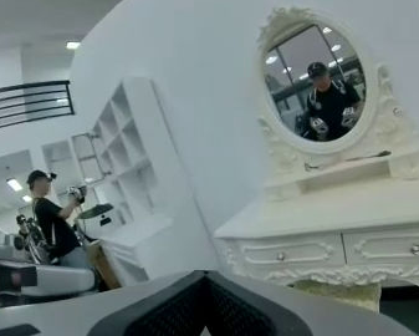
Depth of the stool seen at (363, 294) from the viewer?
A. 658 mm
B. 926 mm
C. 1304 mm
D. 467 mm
D
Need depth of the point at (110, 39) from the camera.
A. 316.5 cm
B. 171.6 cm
B
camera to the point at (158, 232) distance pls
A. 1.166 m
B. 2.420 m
A
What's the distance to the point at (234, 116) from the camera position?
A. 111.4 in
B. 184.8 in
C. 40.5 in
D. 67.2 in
C
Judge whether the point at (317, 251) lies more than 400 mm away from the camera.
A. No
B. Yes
B
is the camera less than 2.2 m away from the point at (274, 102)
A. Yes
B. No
A
